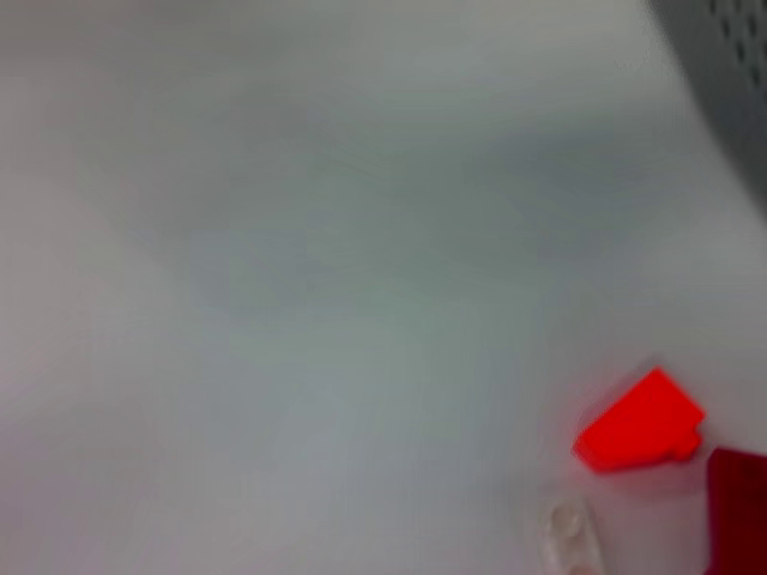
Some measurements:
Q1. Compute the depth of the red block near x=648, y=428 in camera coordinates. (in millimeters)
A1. 218 mm.

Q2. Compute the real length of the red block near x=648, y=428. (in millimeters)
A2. 33 mm.

